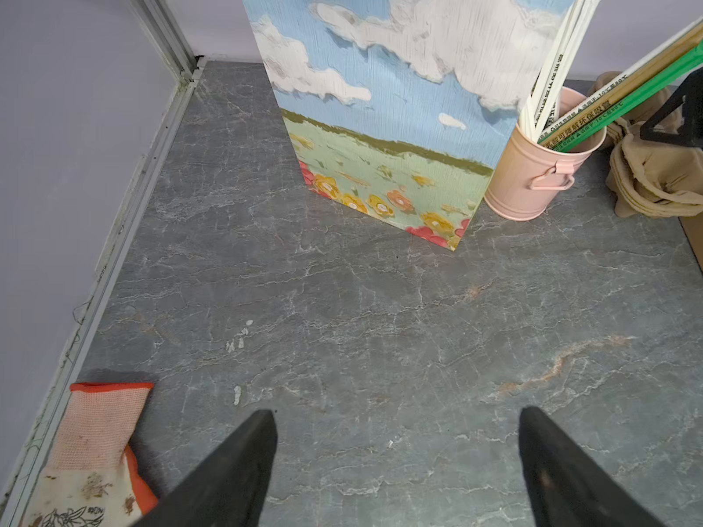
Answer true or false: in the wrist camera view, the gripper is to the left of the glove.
false
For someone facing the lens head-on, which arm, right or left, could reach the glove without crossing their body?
right
